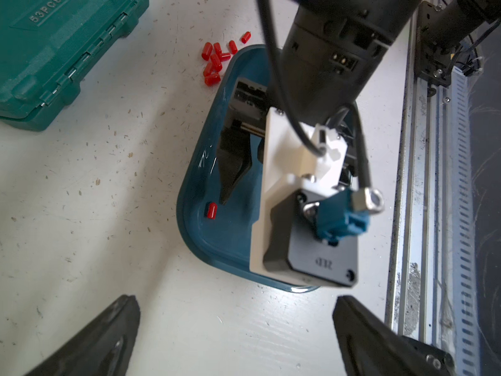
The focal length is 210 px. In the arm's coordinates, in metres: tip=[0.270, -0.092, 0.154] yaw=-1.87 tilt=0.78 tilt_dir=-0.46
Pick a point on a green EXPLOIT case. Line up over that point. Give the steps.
Green EXPLOIT case: pixel (19, 51)
Where the gripper would land: (215, 276)
Offset right in the picture ≈ -0.196 m
Offset up in the picture ≈ 0.194 m
Picture right, in the arm's axes = (cos(yaw), sin(yaw)) = (cos(-1.87), sin(-1.87)) = (-0.295, -0.956)
Picture up, in the arm's axes = (-sin(yaw), cos(yaw)) = (0.956, -0.295)
Move = offset right × picture right + offset up × picture up = -0.196 × (-0.295, -0.956) + 0.194 × (0.956, -0.295) = (0.243, 0.130) m
Target = tip + move = (0.270, -0.092) + (0.243, 0.130) = (0.513, 0.038) m
Distance to move = √(0.243² + 0.130²) = 0.276 m
Lined up to begin with (within 0.02 m)? 0.276 ≥ 0.02, so no
